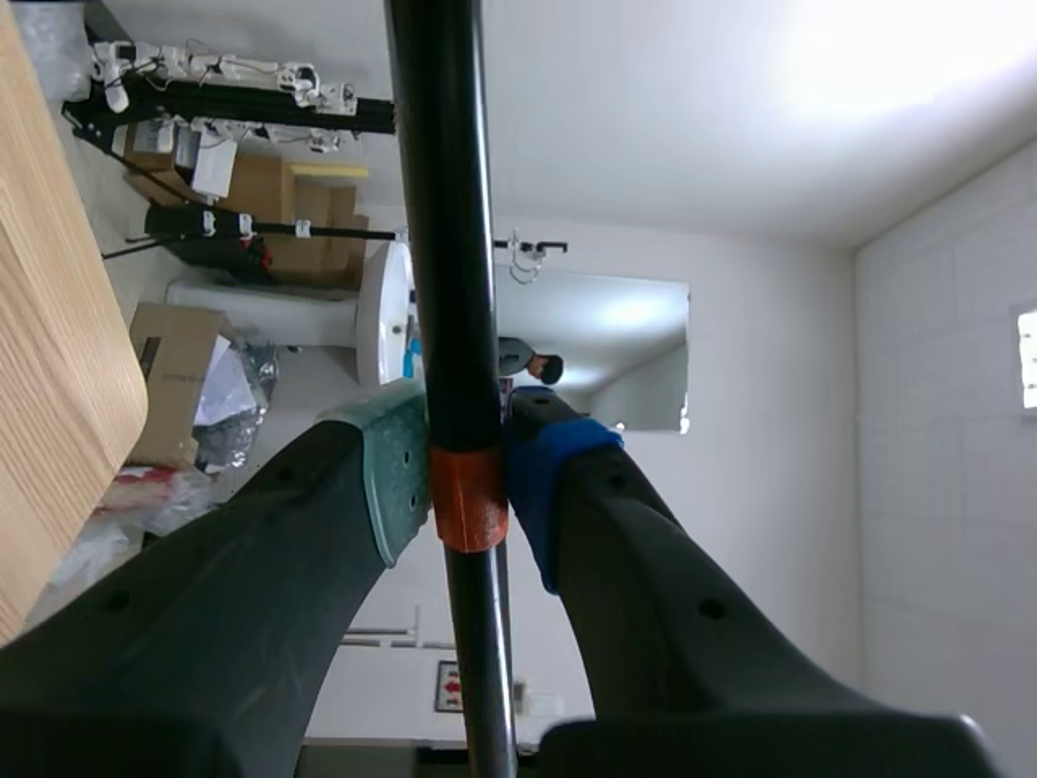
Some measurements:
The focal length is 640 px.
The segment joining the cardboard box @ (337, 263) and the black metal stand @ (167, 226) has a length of 55 centimetres.
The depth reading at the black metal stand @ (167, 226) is 185 centimetres.
